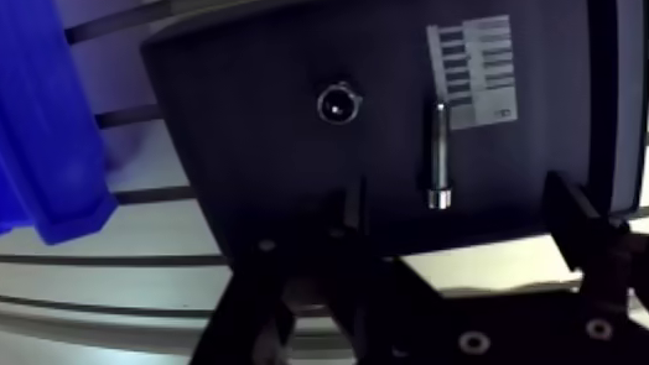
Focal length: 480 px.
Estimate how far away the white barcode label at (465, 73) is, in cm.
21.3
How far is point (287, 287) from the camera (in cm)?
11.8
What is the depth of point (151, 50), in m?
0.180
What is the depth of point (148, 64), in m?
0.181
